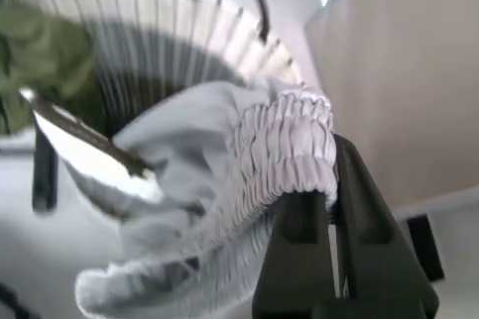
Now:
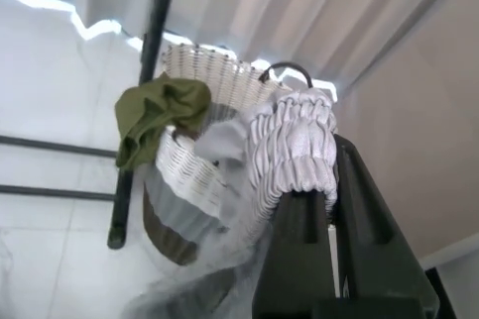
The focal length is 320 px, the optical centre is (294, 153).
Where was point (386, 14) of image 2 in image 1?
out of view
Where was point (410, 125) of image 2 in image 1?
[413, 44]
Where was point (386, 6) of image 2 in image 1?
out of view
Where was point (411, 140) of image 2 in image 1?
[412, 64]
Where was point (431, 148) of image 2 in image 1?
[437, 76]
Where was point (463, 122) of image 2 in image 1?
out of view
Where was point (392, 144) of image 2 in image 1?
[389, 67]
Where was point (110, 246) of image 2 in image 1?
[39, 210]
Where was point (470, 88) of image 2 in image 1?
out of view
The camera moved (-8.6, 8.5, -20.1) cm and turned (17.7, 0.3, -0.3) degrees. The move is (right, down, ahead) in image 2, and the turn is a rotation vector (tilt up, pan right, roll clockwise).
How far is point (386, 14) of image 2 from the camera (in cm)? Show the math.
Same point in image 1: out of view, so can't triangulate
Estimated depth ≈ 150.5 cm
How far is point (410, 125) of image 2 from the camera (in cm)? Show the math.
Same point in image 1: (413, 44)
Lens distortion: small
Corrected for the turn = (413, 44) rotated by (-17.7, -0.3, 0.3) degrees = (405, 147)
Parallax in y = 147 - 125 = 22 px
Pixels from centre = 147 - 153 = -6 px
Depth = (focal length · move down - pixels from centre · move ahead) / parallax = (320 · 8.5 - (-6) · (-20.1)) / 22 = (2720 - 120.6) / 22 = 2599.4 / 22 = 118.2 cm
